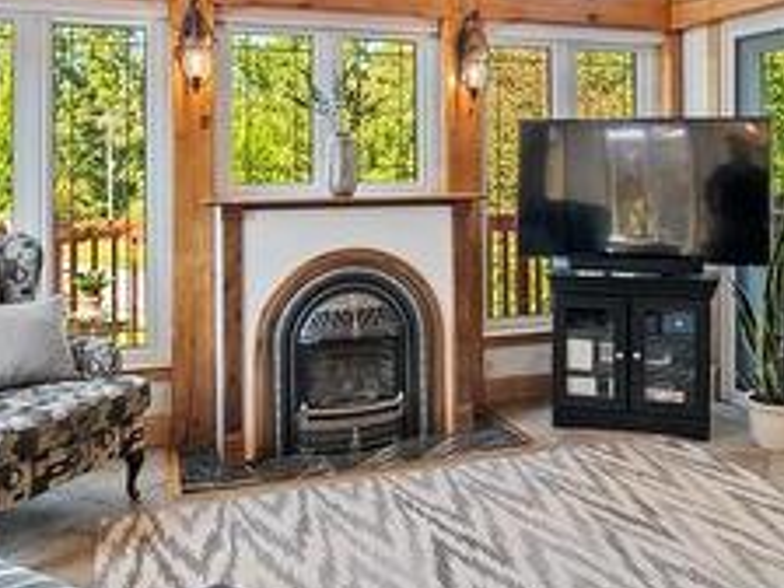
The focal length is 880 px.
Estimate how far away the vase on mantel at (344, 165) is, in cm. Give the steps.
Edges: (344, 130), (344, 199)
Real span ≈ 35.2 cm
Span in the image = 199 − 130 = 69 px
Depth = focal length × real span / span in the image = 880 × 35.2 / 69 = 448.9 cm
